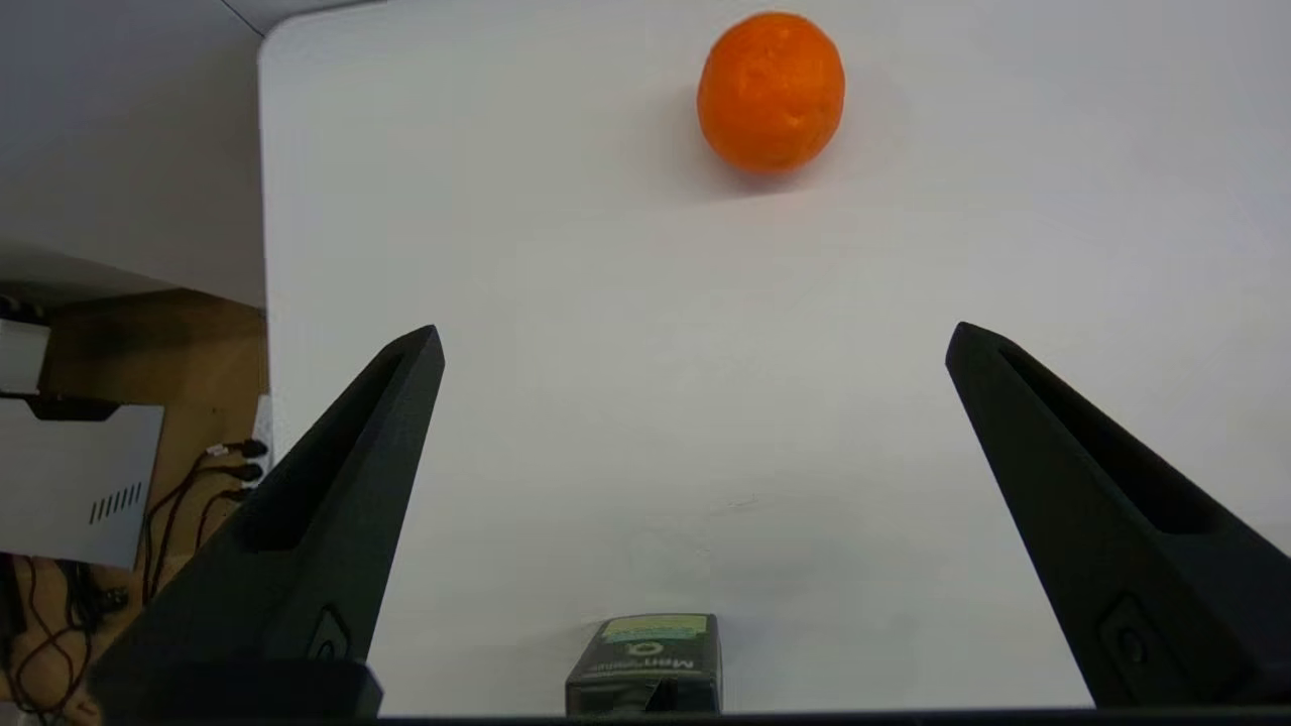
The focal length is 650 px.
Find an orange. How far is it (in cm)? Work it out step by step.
Position in the image: (773, 84)
Edges: (698, 92), (844, 92)
Size in pixels = 844 - 698 = 146 px
Physical size ≈ 7.2 cm
Distance from the camera = focal length × physical size / size in pixels = 650 × 7.2 / 146 = 32.1 cm
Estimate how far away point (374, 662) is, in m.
0.370
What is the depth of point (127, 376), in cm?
122.3
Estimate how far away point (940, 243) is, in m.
0.361
